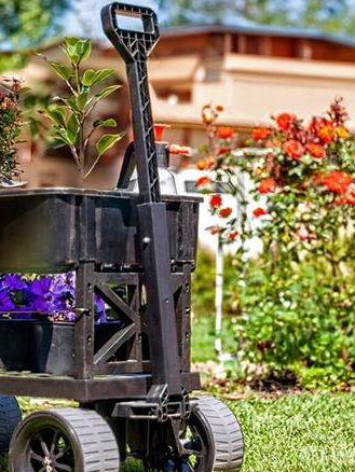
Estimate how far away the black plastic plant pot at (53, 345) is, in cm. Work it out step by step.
Edges: (53, 321), (53, 375)
Real span ≈ 21.8 cm
Span in pixels = 375 − 321 = 54 px
Focal length ≈ 1320 px
Distance from the camera = focal length × real span / span in pixels = 1320 × 21.8 / 54 = 532.9 cm
